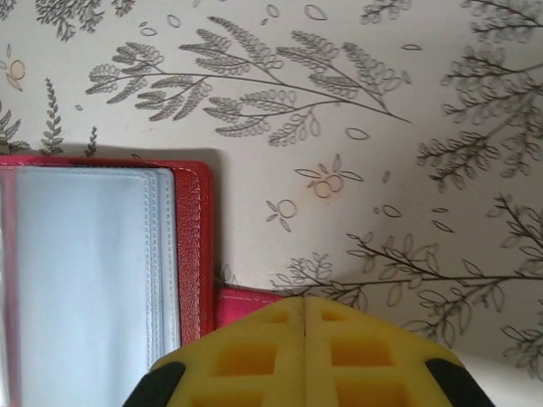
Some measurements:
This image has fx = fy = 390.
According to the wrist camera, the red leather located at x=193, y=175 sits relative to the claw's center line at eighteen millimetres up.
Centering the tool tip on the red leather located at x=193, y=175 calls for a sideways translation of thirty-four millimetres to the left.
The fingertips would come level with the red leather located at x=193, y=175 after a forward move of forty millimetres.
